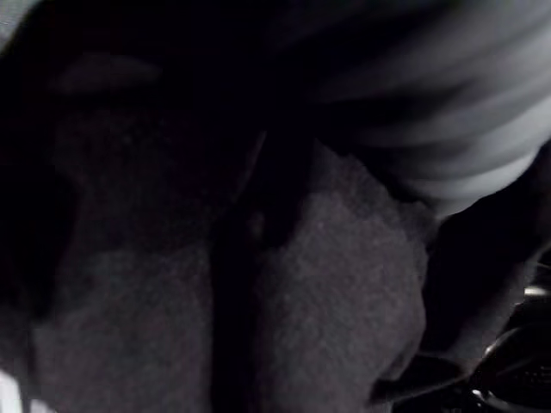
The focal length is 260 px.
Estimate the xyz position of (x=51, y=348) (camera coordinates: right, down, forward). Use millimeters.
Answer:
(-45, 26, 51)

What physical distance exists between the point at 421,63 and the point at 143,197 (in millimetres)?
57

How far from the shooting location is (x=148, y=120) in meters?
0.055

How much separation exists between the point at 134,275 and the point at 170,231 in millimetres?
11

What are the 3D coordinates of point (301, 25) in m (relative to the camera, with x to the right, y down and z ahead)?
(0.003, -0.032, 0.044)

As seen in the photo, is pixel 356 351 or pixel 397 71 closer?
pixel 397 71

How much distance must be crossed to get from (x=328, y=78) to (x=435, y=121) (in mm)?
21

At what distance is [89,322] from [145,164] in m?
0.033

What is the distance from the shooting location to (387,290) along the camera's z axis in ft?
0.226

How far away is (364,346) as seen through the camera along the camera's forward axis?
6.4 centimetres

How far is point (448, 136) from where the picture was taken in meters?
0.049

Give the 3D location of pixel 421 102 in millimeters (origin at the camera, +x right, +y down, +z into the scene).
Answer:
(24, -20, 45)

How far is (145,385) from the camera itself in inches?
2.05

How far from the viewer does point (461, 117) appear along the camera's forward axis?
4.6 cm

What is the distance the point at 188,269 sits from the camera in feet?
0.189

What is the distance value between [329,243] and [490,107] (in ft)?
0.130

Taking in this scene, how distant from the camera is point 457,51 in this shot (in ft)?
0.141

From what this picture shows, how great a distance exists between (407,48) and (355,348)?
0.205 feet

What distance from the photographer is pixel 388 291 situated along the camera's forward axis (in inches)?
2.72
